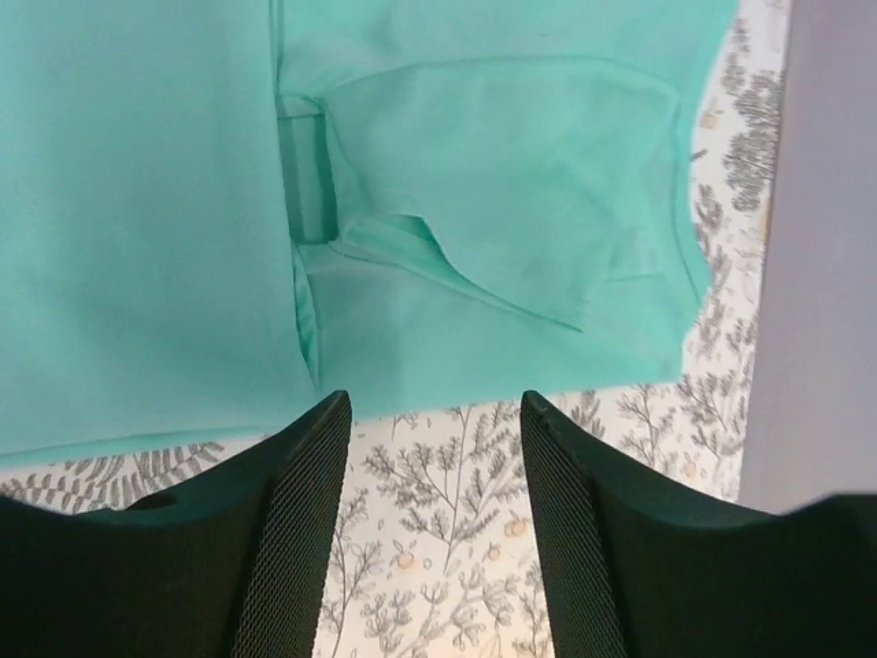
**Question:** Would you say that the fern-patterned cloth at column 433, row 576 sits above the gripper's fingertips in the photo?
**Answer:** no

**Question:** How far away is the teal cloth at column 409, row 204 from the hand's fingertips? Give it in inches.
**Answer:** 5.0 in

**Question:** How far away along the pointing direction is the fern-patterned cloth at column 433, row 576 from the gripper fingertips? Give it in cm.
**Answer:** 0.7 cm

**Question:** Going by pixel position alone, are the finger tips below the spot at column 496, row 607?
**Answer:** no

